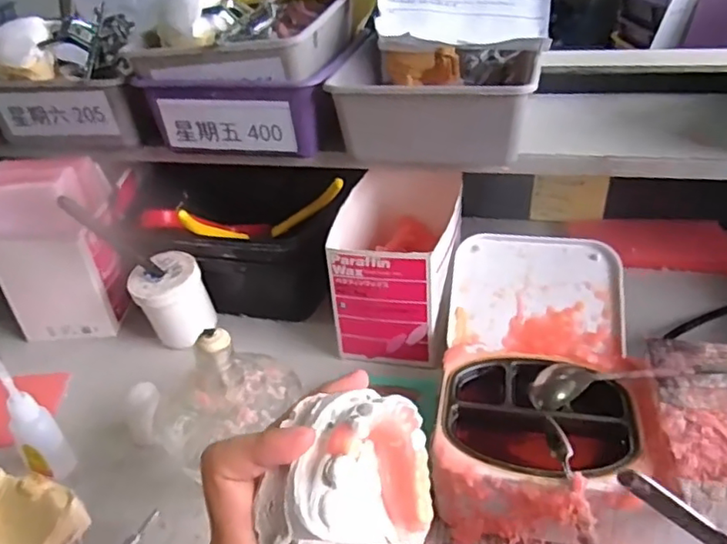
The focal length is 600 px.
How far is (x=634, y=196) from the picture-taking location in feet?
2.085

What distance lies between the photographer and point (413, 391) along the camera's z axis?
43.6 centimetres

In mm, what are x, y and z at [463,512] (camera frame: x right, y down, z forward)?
(58, 139, 345)

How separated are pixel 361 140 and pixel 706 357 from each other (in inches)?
11.35

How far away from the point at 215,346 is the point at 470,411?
160 mm

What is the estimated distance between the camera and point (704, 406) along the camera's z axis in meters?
0.339

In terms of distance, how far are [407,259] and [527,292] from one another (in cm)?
10.3

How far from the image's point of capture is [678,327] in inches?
18.33

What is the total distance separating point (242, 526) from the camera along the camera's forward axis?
0.226 meters

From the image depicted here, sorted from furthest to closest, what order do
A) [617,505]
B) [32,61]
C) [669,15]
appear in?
[669,15], [32,61], [617,505]

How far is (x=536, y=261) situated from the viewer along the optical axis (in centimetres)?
47.2

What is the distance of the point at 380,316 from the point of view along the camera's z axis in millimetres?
463

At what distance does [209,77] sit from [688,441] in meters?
0.416

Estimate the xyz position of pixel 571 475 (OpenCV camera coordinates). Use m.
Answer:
(0.110, 0.108, 0.317)

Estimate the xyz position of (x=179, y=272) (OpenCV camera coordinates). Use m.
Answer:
(-0.150, 0.000, 0.494)

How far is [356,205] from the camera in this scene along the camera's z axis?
1.716 feet

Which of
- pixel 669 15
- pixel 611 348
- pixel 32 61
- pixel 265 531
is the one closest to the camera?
pixel 265 531

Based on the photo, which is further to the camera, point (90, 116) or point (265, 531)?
point (90, 116)

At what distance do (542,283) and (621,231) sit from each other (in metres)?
0.221

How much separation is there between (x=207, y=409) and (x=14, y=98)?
370 mm

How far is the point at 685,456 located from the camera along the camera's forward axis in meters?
0.314

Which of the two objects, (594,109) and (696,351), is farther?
(594,109)

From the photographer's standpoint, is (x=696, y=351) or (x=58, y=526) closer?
(x=58, y=526)
